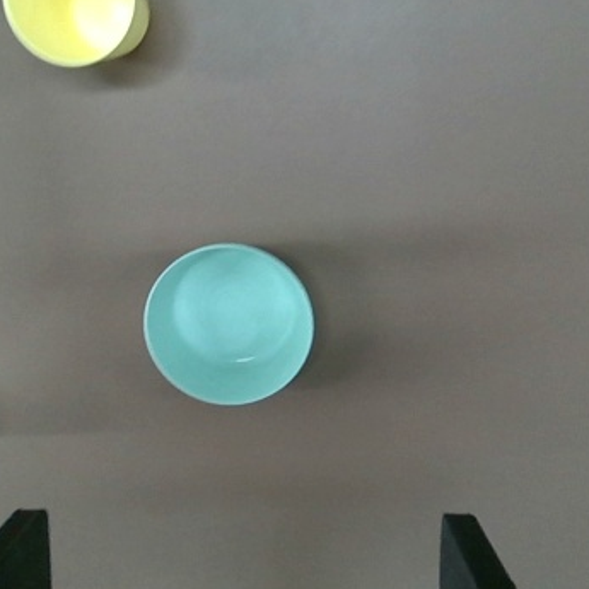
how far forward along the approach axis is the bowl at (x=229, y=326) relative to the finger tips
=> ~35.6 centimeters.
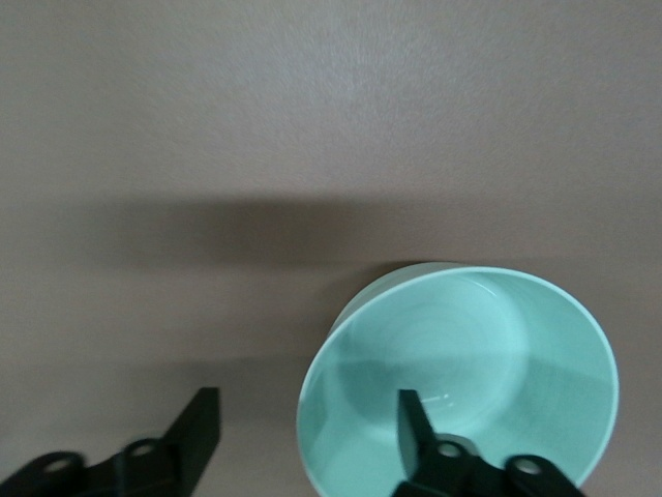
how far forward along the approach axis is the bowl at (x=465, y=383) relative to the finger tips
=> ~3.4 centimeters.
